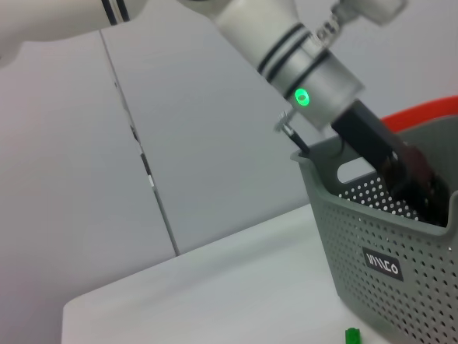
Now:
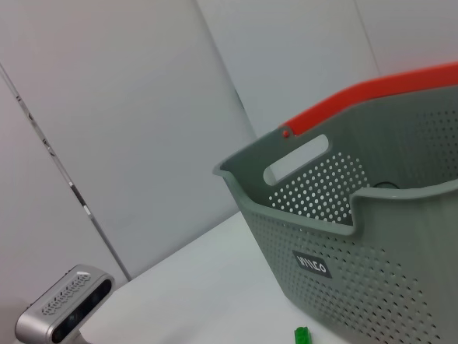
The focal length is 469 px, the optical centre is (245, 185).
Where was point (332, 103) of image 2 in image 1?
[420, 112]
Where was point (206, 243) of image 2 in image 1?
[258, 234]
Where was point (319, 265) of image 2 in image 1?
[391, 266]
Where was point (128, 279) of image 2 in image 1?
[176, 253]
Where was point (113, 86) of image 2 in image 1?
[198, 65]
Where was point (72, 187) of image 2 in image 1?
[142, 155]
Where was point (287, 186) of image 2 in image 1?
[359, 187]
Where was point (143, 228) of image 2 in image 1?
[200, 207]
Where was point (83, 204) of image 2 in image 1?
[149, 173]
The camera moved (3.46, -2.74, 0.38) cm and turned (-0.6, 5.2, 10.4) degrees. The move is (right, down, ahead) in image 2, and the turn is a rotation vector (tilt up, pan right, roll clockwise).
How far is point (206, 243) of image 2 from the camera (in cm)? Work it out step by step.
Match in image 1: (258, 234)
Lens distortion: small
Corrected for the turn = (258, 234) rotated by (0.6, -5.2, -10.4) degrees = (224, 230)
Disparity in x = 224 - 206 = 18 px
Pixels from centre = 224 - 245 = -21 px
Depth = (focal length * move right - pixels from centre * move ahead) / disparity = (469 * 3.46 - (-21) * 0.38) / 18 = (1622.74 - (-7.98)) / 18 = 1630.72 / 18 = 90.6 cm
